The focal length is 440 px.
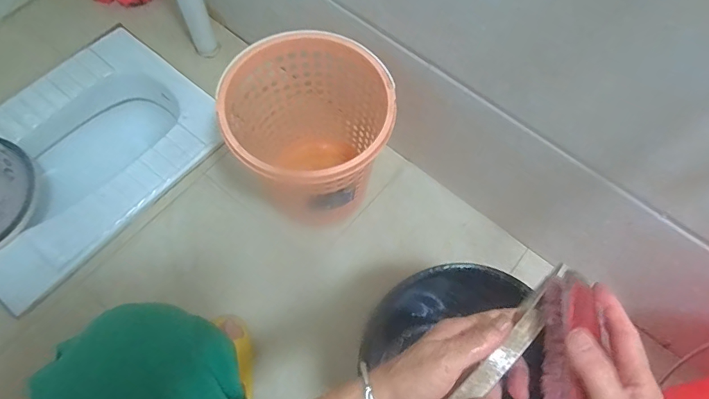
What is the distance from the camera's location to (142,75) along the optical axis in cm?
112.0

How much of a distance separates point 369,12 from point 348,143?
0.875 ft

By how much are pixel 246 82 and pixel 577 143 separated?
1.676 ft

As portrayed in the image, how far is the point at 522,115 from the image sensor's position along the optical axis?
64.8 cm

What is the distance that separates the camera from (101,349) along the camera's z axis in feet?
1.15

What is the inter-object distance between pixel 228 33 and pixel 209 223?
18.39 inches

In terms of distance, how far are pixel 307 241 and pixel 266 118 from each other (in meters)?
0.25

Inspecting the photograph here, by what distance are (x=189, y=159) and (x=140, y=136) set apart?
298 mm

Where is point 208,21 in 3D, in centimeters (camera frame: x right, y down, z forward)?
(-32.6, -39.6, 105.6)

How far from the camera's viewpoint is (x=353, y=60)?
2.465 ft

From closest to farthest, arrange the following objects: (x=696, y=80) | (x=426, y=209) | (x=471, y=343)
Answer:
(x=471, y=343), (x=696, y=80), (x=426, y=209)

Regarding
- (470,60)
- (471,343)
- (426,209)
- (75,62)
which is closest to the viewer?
(471,343)

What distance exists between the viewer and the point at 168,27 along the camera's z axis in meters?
1.15

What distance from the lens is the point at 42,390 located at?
33.2 centimetres

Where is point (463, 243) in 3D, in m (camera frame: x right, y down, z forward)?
(0.220, 0.089, 0.869)

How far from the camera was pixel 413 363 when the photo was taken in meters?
0.30

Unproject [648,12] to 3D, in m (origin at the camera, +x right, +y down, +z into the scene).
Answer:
(0.286, -0.180, 0.430)

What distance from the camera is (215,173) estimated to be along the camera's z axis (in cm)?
95.5

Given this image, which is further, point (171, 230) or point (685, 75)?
point (171, 230)

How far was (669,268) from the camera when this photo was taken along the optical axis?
627 millimetres

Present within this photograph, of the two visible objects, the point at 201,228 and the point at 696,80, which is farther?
the point at 201,228

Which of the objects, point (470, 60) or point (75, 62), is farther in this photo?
point (75, 62)

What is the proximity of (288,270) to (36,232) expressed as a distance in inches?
19.37
